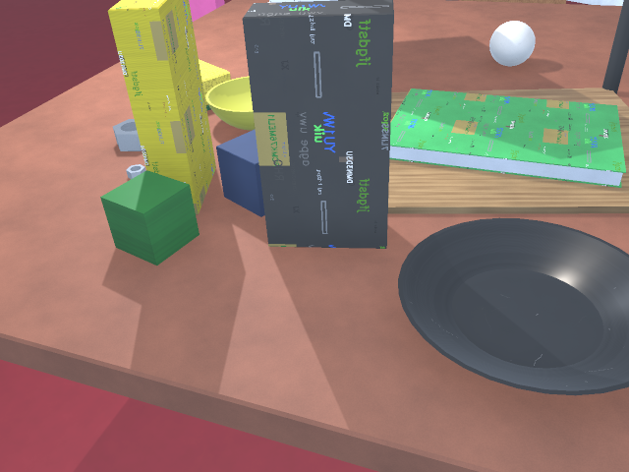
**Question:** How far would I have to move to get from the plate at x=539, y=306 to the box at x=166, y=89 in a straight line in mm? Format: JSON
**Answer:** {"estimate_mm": 314}

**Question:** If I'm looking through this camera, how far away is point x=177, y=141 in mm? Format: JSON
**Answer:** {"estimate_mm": 468}

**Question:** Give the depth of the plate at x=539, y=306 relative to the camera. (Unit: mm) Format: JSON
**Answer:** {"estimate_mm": 389}

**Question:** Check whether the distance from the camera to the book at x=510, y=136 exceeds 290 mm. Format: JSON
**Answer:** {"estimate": true}

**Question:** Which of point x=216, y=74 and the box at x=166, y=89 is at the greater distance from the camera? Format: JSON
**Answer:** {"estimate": "point x=216, y=74"}

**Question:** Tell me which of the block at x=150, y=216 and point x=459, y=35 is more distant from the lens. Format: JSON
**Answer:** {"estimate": "point x=459, y=35"}

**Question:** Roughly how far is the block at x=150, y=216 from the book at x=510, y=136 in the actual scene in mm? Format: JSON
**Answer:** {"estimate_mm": 346}

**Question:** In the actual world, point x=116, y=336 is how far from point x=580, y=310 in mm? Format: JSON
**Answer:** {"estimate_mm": 311}

